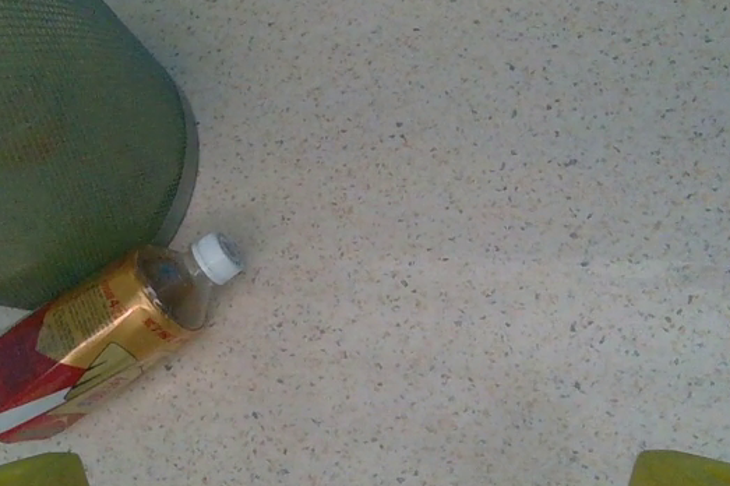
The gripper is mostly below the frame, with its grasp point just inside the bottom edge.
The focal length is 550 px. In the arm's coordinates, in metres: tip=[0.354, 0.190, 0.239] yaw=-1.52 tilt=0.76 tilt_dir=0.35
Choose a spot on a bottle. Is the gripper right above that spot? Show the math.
Bottle: at (97, 342)
Going straight down, the gripper lands at: (464, 440)
Gap right in the picture ≈ -0.199 m
Gap up in the picture ≈ 0.054 m
Picture right, in the arm's axes = (cos(yaw), sin(yaw)) = (cos(-1.52), sin(-1.52)) = (0.051, -0.999)
Picture up, in the arm's axes = (-sin(yaw), cos(yaw)) = (0.999, 0.051)
Move = gap right × picture right + gap up × picture up = -0.199 × (0.051, -0.999) + 0.054 × (0.999, 0.051) = (0.044, 0.202) m
Target = tip + move = (0.354, 0.190) + (0.044, 0.202) = (0.398, 0.392) m
Length of the move = √(0.044² + 0.202²) = 0.207 m
Lined up (within 0.02 m)? 0.207 ≥ 0.02, so no
